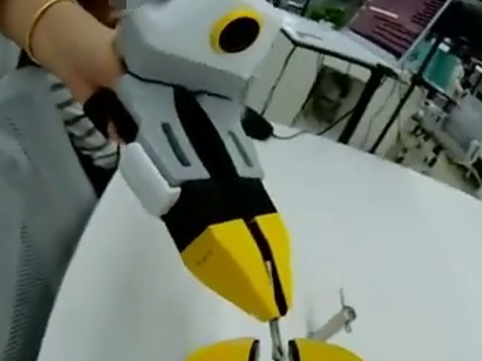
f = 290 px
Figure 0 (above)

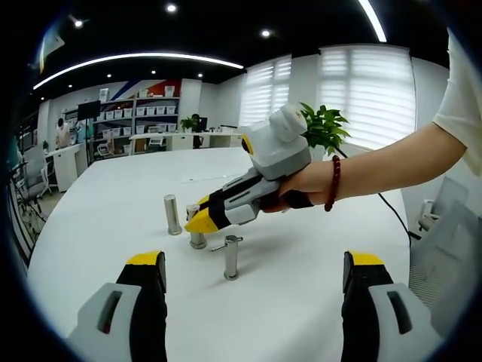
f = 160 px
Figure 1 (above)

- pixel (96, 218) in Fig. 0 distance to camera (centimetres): 27.2
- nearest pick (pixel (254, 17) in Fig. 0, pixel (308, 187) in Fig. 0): pixel (254, 17) in Fig. 0
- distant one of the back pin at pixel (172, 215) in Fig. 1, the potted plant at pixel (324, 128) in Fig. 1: potted plant
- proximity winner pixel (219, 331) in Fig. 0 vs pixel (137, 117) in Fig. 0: pixel (137, 117) in Fig. 0
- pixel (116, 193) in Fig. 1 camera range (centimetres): 31.8
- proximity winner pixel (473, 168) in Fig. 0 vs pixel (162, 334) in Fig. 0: pixel (162, 334) in Fig. 0
